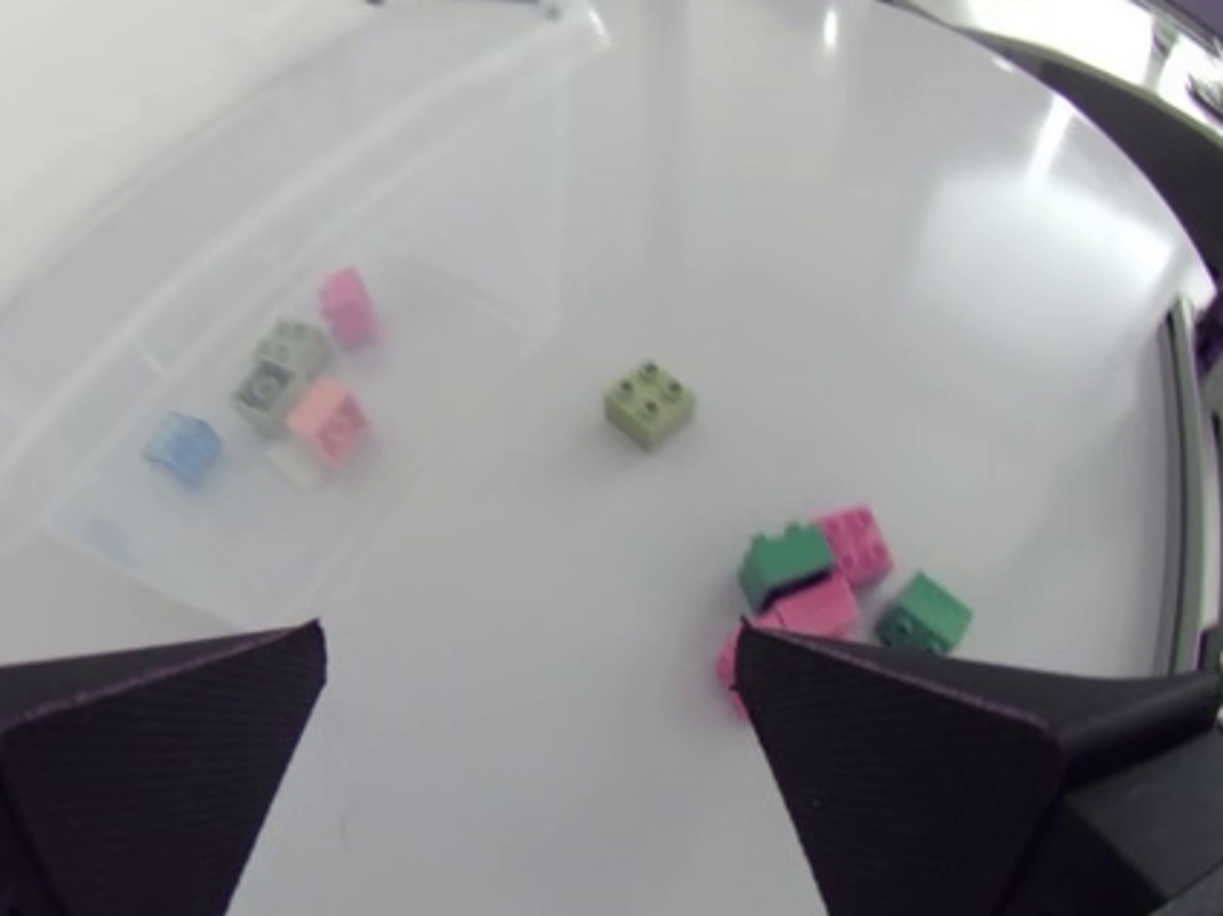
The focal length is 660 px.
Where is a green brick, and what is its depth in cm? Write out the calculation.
Location: (649, 400)
Edge pixels: (622, 377), (675, 430)
Apparent size = √((675 − 622)² + (430 − 377)²) = 75 px
Physical size ≈ 3.5 cm
Distance = focal length × physical size ÷ apparent size = 660 × 3.5 ÷ 75 = 30.8 cm
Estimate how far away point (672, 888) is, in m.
0.209
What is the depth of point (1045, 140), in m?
0.448
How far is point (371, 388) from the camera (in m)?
0.249
